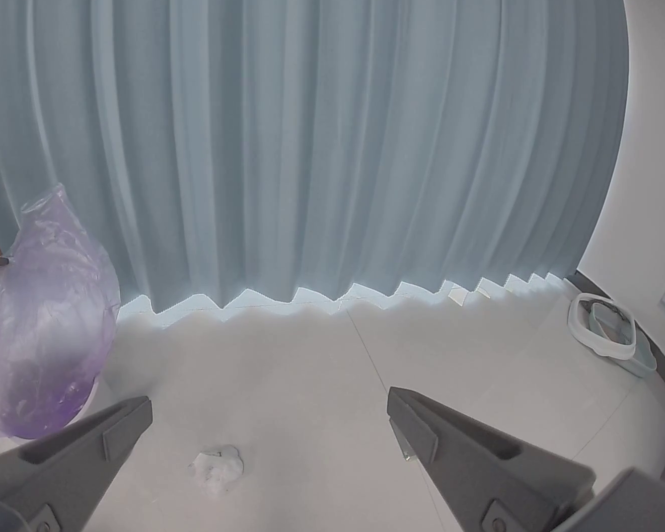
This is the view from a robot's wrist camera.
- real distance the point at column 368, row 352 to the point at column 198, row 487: 54.3 centimeters
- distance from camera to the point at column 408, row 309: 92.8 centimeters
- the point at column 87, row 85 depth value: 36.1 centimeters
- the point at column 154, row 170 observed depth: 51.4 centimeters
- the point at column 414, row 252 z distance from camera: 87.0 centimeters
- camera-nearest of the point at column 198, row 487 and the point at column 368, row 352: The point at column 198, row 487
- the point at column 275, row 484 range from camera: 40.5 centimeters
